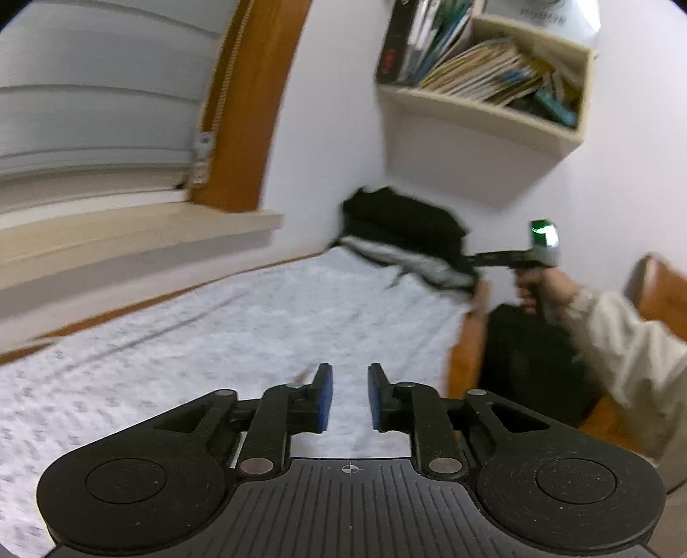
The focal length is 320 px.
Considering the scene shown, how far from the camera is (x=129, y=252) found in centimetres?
31.2

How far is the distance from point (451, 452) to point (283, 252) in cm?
65.4

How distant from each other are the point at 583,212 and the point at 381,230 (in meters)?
0.67

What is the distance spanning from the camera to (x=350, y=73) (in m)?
0.63

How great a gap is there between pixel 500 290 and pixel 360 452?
90.1 cm

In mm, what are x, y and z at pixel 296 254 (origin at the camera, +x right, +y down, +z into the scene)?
(-132, -85, 731)

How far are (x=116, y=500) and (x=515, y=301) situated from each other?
3.637ft

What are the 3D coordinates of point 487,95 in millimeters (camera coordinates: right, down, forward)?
(347, -511, 669)

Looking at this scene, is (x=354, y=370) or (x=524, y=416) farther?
(x=354, y=370)

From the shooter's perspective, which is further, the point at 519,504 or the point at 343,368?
the point at 343,368

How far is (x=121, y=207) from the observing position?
1.293 feet

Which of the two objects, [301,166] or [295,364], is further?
[301,166]

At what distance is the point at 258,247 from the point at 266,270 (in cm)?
5.6

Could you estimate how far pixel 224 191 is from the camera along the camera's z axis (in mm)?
478

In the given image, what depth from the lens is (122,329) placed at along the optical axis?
304 millimetres

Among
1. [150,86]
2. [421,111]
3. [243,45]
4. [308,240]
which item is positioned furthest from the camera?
[421,111]

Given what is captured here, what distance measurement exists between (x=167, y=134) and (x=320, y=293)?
1.224ft

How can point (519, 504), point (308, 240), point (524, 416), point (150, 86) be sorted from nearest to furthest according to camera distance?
point (519, 504)
point (524, 416)
point (150, 86)
point (308, 240)

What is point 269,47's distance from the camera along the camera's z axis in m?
0.39

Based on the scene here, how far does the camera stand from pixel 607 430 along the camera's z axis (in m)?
0.69

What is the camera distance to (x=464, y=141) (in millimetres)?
916

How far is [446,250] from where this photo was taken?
0.78m

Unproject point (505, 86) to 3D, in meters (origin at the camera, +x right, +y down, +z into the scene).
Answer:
(0.395, -0.532, 0.641)
